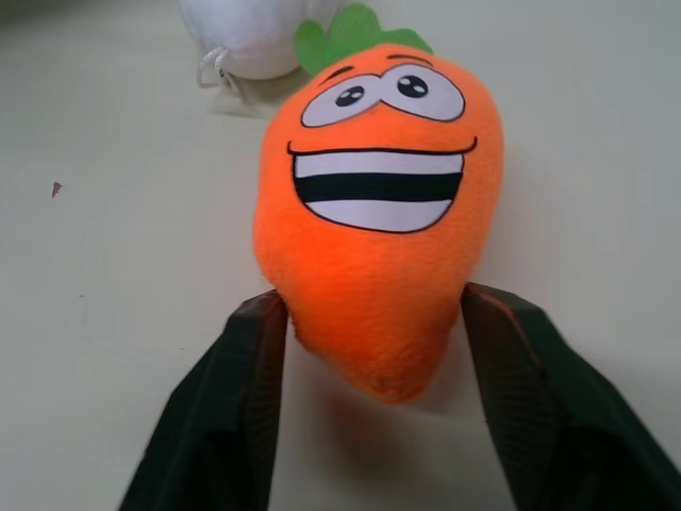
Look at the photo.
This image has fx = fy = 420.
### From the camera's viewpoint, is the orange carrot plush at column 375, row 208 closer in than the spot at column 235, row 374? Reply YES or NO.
NO

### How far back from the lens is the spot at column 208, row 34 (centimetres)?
15.3

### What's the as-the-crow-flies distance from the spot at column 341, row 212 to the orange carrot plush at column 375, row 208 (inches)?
0.3

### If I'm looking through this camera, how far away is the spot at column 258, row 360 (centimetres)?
7.1

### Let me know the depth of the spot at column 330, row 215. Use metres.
0.090

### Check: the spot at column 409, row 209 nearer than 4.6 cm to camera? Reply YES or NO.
NO

